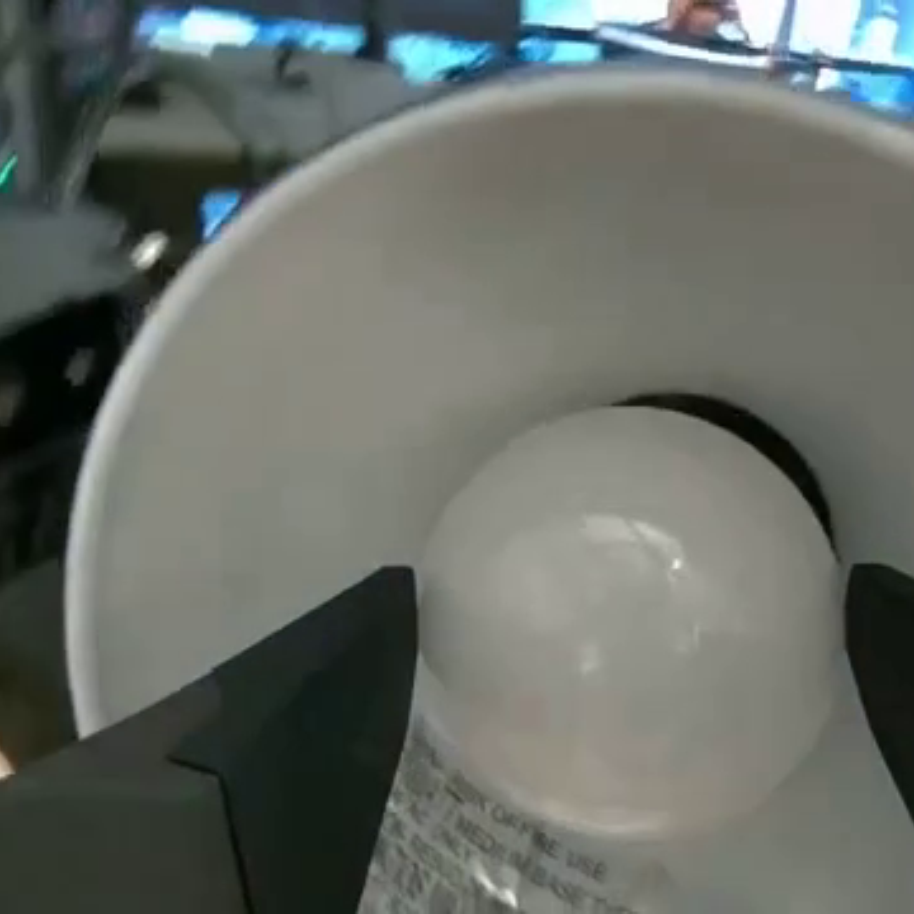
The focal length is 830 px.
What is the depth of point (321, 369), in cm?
11.2
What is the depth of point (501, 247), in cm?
10.5
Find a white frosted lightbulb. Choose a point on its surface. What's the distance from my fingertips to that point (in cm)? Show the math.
Where the fingertips would meet: at (640, 601), depth ≈ 10.9 cm
White frosted lightbulb: at (620, 597), depth ≈ 10.3 cm
Ahead = object depth − fingertip depth = 10.3 − 10.9 = -0.6 cm
Right of the fingertips ≈ -0.3 cm
Down from the fingertips ≈ -0.1 cm
Distance = √(ahead² + right² + down²) = √((-0.6)² + (-0.3)² + (-0.1)²) = 0.7 cm
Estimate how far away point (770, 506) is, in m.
0.107
